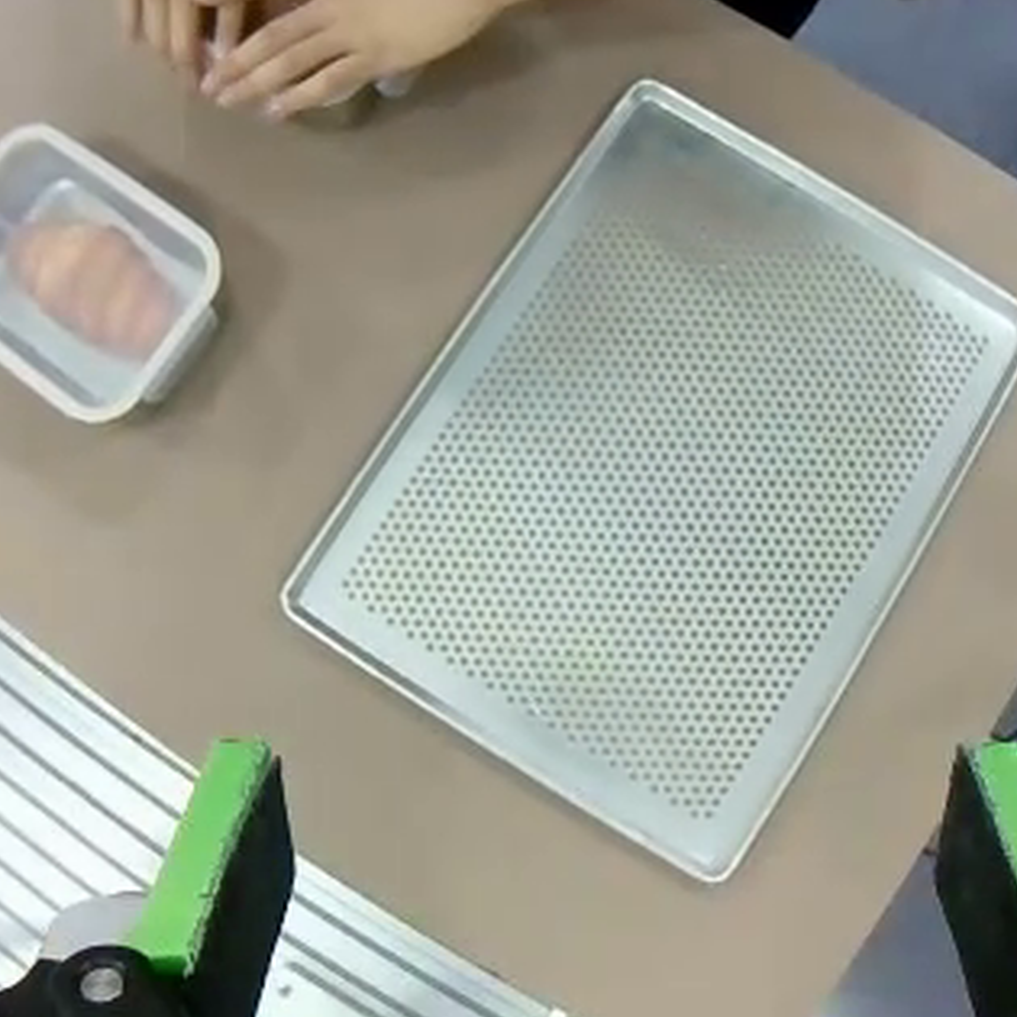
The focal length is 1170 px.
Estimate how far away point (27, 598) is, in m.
0.666
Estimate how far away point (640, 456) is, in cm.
69.5
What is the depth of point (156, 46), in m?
0.685
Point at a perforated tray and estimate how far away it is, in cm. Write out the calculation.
Position in the image: (666, 482)
Opposite edges: (495, 753), (846, 191)
Apparent span = √((846 − 495)² + (753 − 191)²) = 663 px
Actual span ≈ 40.9 cm
Depth = focal length × actual span / apparent span = 1170 × 40.9 / 663 = 72.2 cm
